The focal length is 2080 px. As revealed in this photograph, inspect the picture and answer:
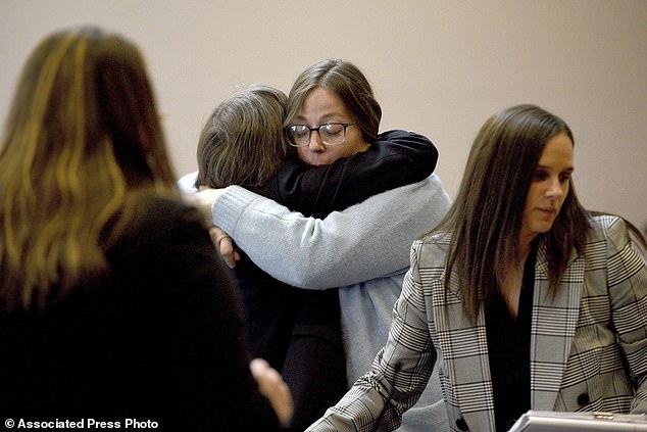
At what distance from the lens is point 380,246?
505cm

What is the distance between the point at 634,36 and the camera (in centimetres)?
787

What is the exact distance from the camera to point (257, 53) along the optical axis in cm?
764

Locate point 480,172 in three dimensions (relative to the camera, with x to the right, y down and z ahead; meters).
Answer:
(0.33, -0.09, 4.43)

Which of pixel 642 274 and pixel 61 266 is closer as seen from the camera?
pixel 61 266

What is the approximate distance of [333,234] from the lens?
503cm

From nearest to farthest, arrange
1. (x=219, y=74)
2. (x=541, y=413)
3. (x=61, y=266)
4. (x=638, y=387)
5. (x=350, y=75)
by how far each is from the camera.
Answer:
(x=61, y=266) < (x=541, y=413) < (x=638, y=387) < (x=350, y=75) < (x=219, y=74)

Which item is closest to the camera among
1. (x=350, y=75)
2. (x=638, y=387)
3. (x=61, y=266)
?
(x=61, y=266)

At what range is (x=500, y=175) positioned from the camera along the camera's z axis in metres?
4.36

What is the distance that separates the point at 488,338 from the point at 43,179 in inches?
69.4

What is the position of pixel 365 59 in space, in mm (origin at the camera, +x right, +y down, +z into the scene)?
(157, -577, 7672)

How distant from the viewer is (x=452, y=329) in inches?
175

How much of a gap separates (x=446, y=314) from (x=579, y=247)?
32 centimetres

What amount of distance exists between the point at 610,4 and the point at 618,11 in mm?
41

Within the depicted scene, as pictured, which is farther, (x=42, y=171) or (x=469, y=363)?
(x=469, y=363)

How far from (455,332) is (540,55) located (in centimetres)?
351

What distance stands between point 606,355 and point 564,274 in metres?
0.19

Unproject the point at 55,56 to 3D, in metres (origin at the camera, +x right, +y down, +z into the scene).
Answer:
(-0.37, -0.22, 2.90)

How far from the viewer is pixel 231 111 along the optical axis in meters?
5.37

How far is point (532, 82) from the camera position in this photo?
7.79 meters

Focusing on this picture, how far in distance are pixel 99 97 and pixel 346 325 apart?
7.42ft

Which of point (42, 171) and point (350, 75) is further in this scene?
point (350, 75)

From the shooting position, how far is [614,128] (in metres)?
7.86
